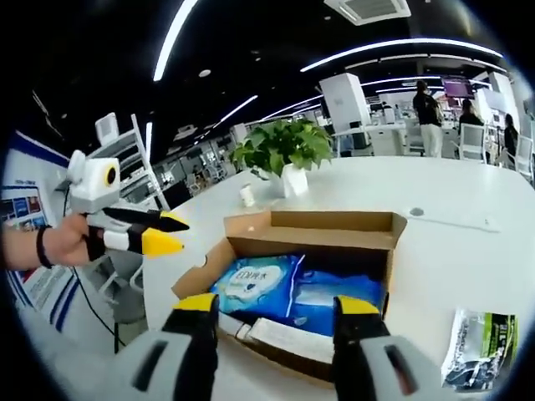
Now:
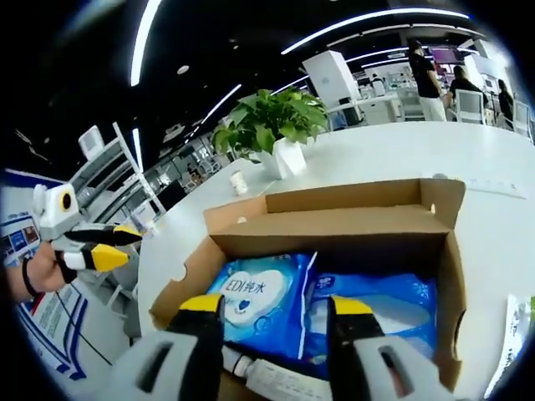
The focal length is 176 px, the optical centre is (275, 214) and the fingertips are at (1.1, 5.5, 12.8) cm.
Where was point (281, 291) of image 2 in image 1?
[278, 278]
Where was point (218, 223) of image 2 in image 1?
[233, 228]
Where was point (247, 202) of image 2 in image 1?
[257, 215]
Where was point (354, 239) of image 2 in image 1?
[332, 249]
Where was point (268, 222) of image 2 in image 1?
[272, 232]
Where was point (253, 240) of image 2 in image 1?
[260, 243]
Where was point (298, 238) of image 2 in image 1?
[292, 245]
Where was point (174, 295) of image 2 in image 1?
[194, 278]
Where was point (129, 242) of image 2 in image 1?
[171, 230]
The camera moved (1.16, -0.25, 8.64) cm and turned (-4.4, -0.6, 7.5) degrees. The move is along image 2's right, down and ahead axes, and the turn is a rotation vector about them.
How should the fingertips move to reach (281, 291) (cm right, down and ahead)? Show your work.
In image 1: (278, 278)
Lens distortion: small
Without the rotation = (278, 278) rotated by (4.4, 0.6, -7.5) degrees = (287, 262)
Parallax in y = 262 - 291 = -29 px
Pixels from centre = 262 - 214 = 48 px
Depth = (focal length × move down - pixels from centre × move ahead) / parallax = (176 × (-0.25) - 48 × 8.64) / (-29) = (-44 - 414.72) / (-29) = -458.72 / (-29) = 15.8 cm
Right of the camera ≈ 0.6 cm
Down from the camera ≈ 7.4 cm
From the fingertips = (right, down, depth) - fingertips = (0.6, 7.4, 15.8) - (1.1, 5.5, 12.8) = (-0.5, 1.9, 3.0) cm
Would the fingertips close on that exact spot? no
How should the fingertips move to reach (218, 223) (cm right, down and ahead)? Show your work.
In image 1: (233, 228)
Lens distortion: too large to triangulate
Depth by eye ≈ 27.4 cm
Right of the camera ≈ -9.1 cm
Down from the camera ≈ 1.4 cm
From the fingertips = (right, down, depth) - fingertips = (-9.1, 1.4, 27.4) - (1.1, 5.5, 12.8) = (-10.2, -4.1, 14.6) cm
Would the fingertips close on that exact spot? no
